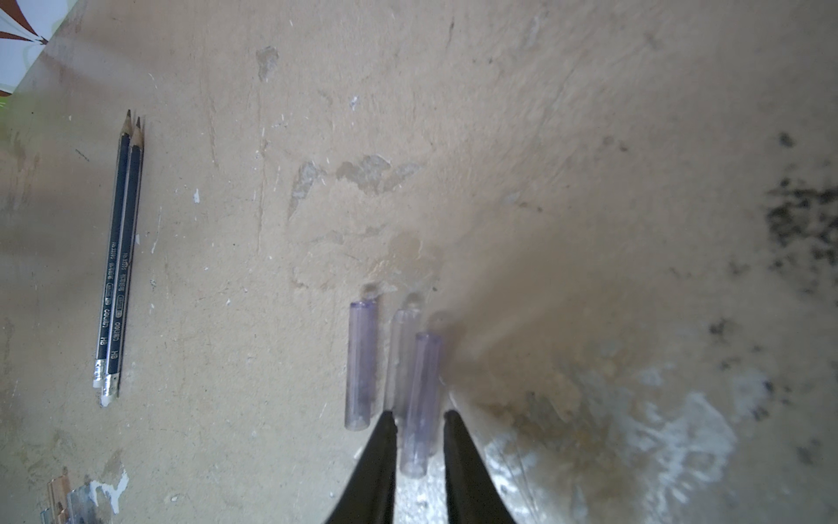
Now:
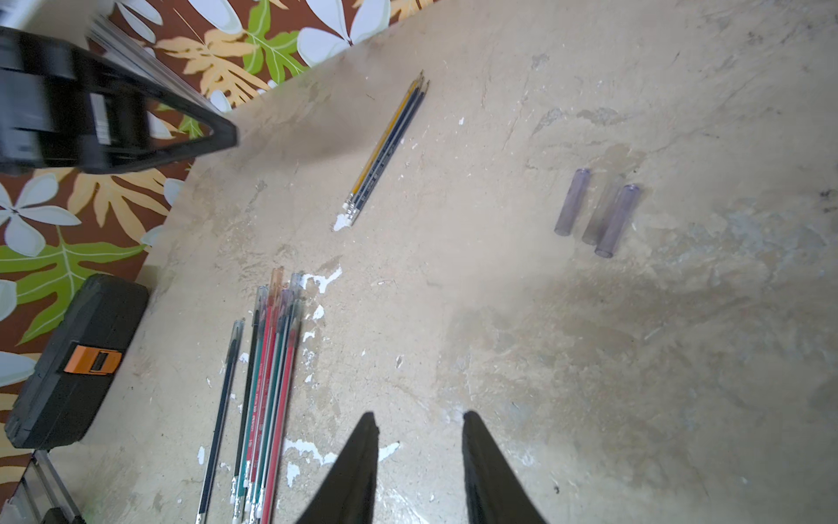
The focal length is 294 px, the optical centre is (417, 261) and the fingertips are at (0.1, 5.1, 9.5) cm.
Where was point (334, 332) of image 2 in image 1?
out of view
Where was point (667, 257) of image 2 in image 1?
[507, 460]
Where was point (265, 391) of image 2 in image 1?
out of view
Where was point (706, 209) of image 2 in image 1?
[546, 364]
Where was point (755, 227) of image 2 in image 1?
[621, 402]
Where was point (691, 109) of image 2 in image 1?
[491, 151]
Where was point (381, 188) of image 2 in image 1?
[135, 329]
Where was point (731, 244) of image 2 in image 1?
[592, 437]
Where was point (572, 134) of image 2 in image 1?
[338, 214]
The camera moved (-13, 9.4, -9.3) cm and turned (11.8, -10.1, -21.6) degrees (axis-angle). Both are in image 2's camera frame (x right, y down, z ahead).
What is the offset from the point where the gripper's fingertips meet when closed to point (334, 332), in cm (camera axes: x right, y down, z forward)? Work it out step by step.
Match in image 1: out of view, so can't triangulate
Depth by eye ≈ 28.1 cm
Right of the camera ≈ -7.9 cm
Down from the camera ≈ 6.3 cm
From the fingertips = (right, down, depth) - fingertips = (-7.9, 6.3, 28.1) - (0.1, 5.1, 9.5) = (-8.0, 1.2, 18.6) cm
Between the fingers? no
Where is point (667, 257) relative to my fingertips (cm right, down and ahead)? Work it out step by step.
Match in image 1: (507, 460)
Lens distortion: small
Corrected for the turn = (507, 460) rotated by (-11.8, 10.1, 21.6) degrees = (474, 616)
Parallax in y = 616 - 257 = 359 px
Pixels from centre = 616 - 261 = 355 px
Depth = (focal length * move down - pixels from centre * move ahead) / parallax = (294 * 9.4 - 355 * (-9.3)) / 359 = (2763.6 - (-3301.5)) / 359 = 6065.1 / 359 = 16.9 cm
Right of the camera = (x - centre x) * depth / focal length = (667 - 417) * 16.9 / 294 = 14.4 cm
Down from the camera = (y - centre y) * depth / focal length = (257 - 261) * 16.9 / 294 = -0.2 cm
From the fingertips = (right, down, depth) - fingertips = (14.4, -0.2, 16.9) - (0.1, 5.1, 9.5) = (14.3, -5.3, 7.4) cm
Between the fingers? no
